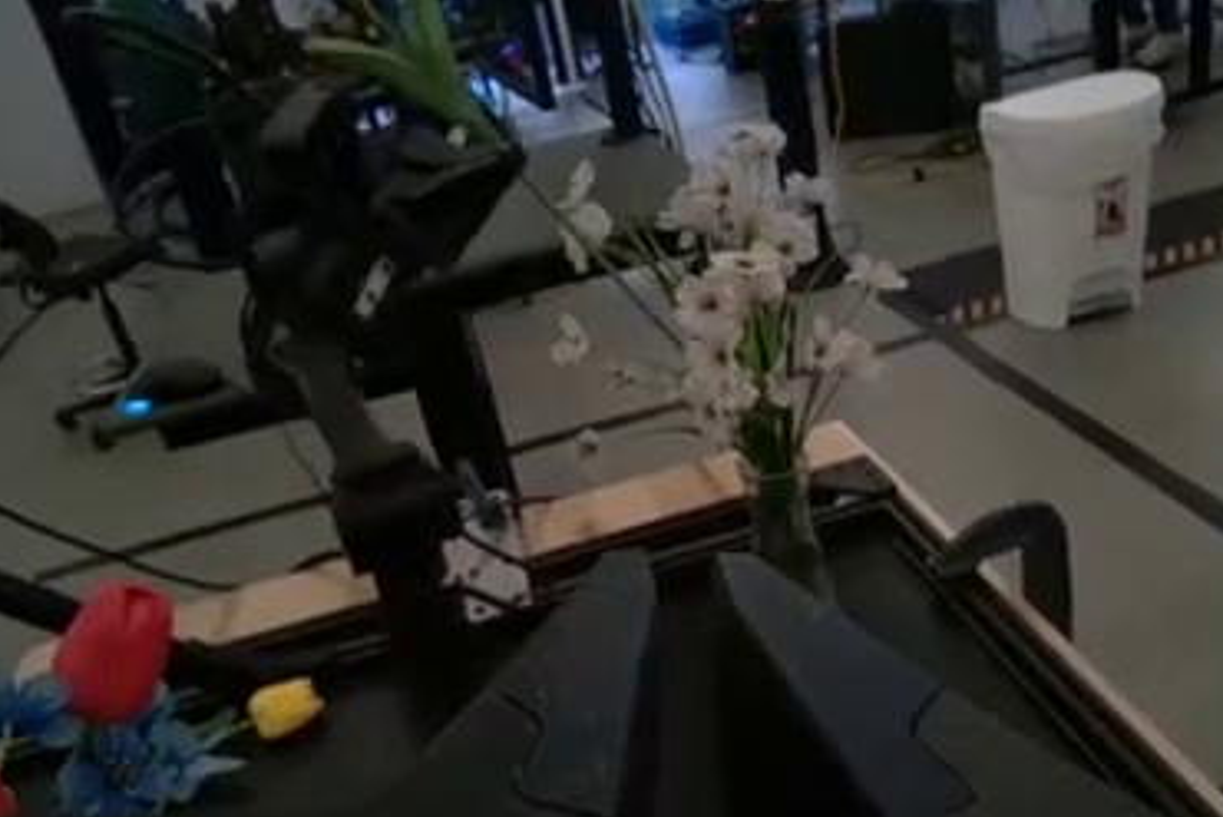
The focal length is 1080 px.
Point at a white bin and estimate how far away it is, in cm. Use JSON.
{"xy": [1072, 190], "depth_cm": 277.2}
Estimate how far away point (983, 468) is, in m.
2.43
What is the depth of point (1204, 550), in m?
2.01
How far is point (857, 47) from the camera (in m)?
4.90
